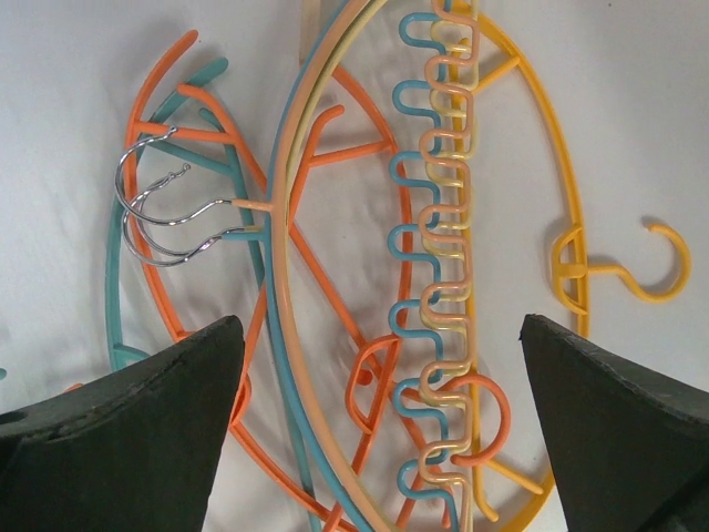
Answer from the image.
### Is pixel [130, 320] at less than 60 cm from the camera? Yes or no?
yes

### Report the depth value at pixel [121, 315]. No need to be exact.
31 cm

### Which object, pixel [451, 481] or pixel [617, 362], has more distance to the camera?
pixel [451, 481]

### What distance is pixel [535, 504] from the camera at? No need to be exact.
32 cm

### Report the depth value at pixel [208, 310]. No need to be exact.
31 cm

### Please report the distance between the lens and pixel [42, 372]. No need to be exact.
30 cm

